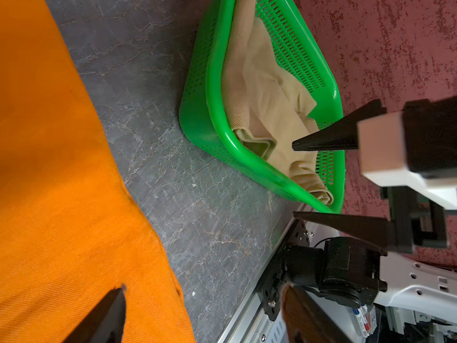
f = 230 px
Operator: What's the depth of the green basket at pixel column 206, row 88 in this frame, in centimeters?
Robot: Approx. 21 centimeters.
Operator: Operator question: how far should I jog the arm left/right and up/down to center on the green basket at pixel column 206, row 88, in centimeters?
Robot: Right 0 centimeters, up 5 centimeters.
